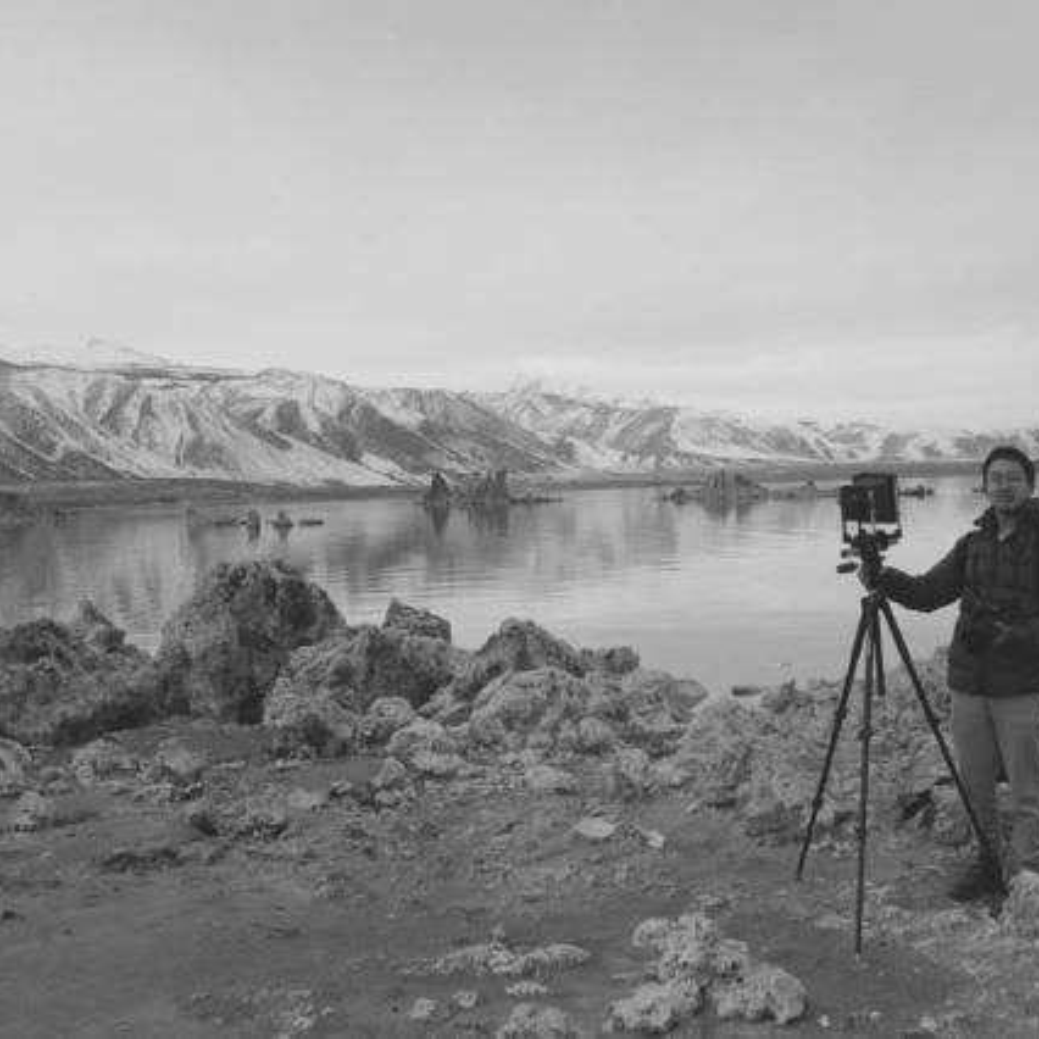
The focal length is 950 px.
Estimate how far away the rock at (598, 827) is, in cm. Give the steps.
Edges: (572, 828), (617, 830)
True size ≈ 32.5 cm
Size in pixels = sqrt((617 - 572)^2 + (830 - 828)^2) = 45 px
Depth = focal length * true size / size in pixels = 950 * 32.5 / 45 = 686.1 cm
